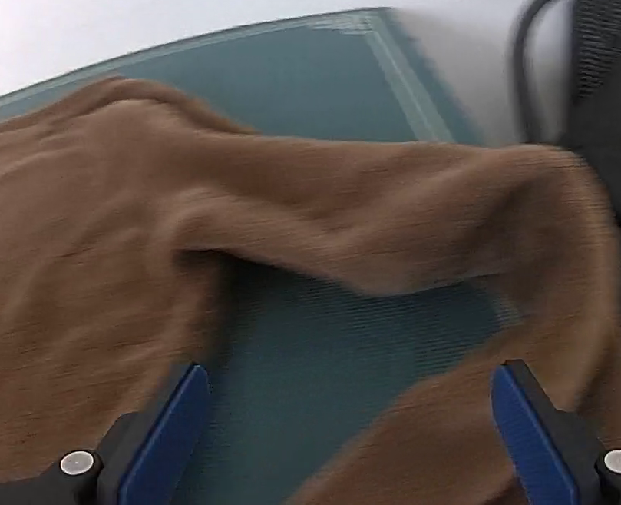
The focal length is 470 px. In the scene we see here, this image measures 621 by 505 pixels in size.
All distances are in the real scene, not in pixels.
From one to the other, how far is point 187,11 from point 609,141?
0.546 metres

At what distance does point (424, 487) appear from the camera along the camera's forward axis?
0.126 metres

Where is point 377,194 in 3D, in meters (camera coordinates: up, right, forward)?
(0.024, 0.027, 0.193)

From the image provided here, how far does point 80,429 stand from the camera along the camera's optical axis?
17.1cm

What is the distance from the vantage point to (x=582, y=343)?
0.409 ft

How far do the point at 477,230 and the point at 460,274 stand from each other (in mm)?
23

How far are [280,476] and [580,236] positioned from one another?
0.134m

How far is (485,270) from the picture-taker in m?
0.181

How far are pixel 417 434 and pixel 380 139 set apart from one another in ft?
0.712

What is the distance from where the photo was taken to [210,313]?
0.207m

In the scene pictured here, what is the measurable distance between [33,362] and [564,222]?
237mm

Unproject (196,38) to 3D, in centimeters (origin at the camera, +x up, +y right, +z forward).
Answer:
(27.3, -15.1, 55.6)

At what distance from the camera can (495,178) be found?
155mm

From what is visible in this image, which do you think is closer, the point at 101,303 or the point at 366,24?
the point at 101,303

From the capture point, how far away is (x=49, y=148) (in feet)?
1.212

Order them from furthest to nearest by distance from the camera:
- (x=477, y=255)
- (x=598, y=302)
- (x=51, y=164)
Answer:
(x=51, y=164) → (x=477, y=255) → (x=598, y=302)

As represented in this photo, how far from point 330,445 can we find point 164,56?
0.505 metres

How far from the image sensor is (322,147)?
0.207m

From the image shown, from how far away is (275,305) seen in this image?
0.218 m

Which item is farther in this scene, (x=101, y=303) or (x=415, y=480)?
(x=101, y=303)

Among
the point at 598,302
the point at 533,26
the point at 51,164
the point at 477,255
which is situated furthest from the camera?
the point at 533,26

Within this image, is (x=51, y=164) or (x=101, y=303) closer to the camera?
(x=101, y=303)

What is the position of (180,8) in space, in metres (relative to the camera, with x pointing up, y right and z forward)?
(0.315, -0.175, 0.542)
